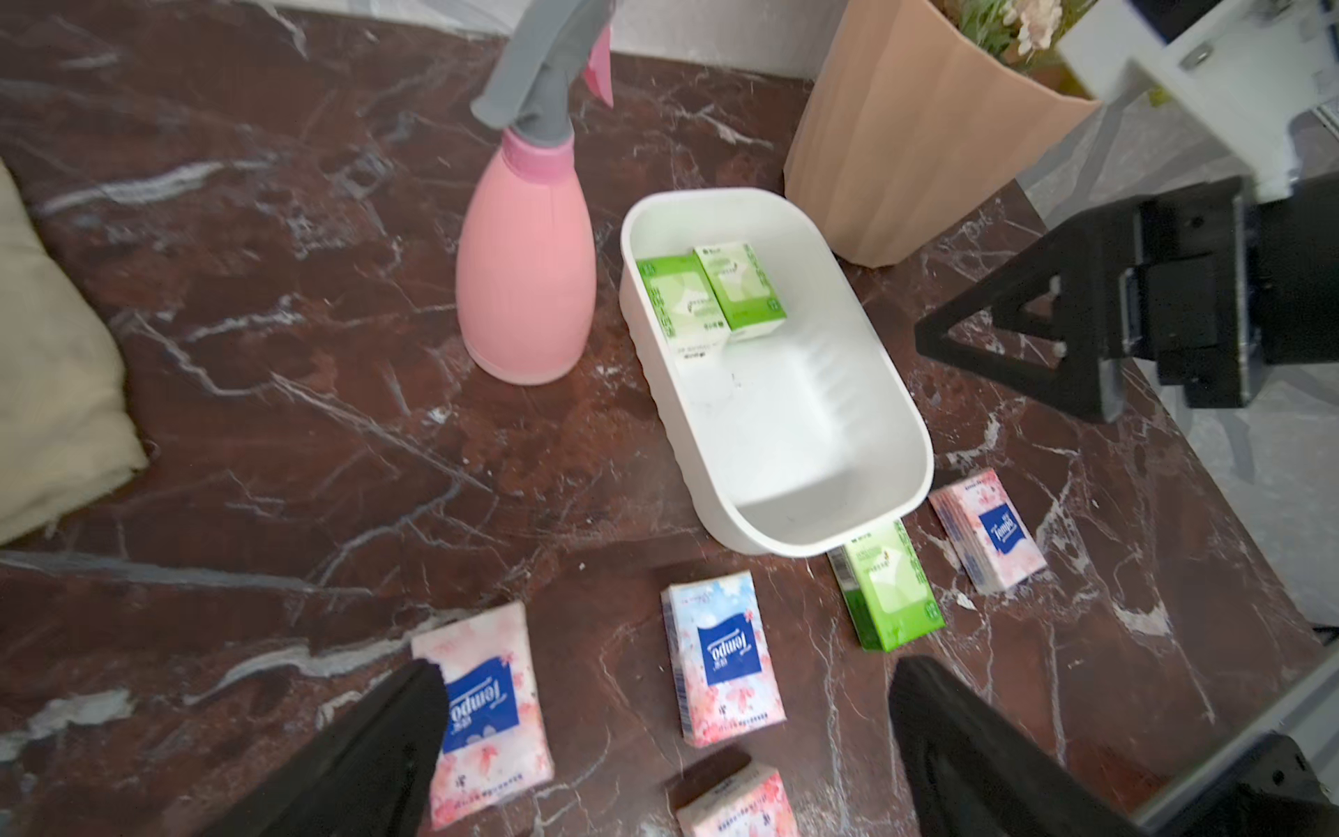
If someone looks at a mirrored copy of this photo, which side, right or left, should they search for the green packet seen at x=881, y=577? Left
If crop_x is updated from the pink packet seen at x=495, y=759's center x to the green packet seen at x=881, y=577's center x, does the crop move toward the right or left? Right
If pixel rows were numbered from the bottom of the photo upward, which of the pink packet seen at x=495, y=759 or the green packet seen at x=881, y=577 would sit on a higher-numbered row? The green packet
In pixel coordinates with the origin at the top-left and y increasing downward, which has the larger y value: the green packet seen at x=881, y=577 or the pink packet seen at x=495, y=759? The pink packet
